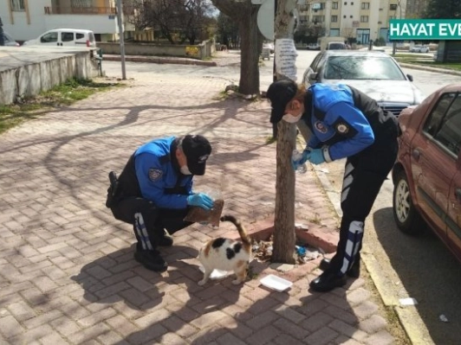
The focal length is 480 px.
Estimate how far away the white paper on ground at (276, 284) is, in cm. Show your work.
Edge pixels: (262, 278), (290, 288)
True size ≈ 22.2 cm
Size in the image = √((290 − 262)² + (288 − 278)²) = 30 px
Distance = focal length × true size / size in the image = 480 × 22.2 / 30 = 355.2 cm
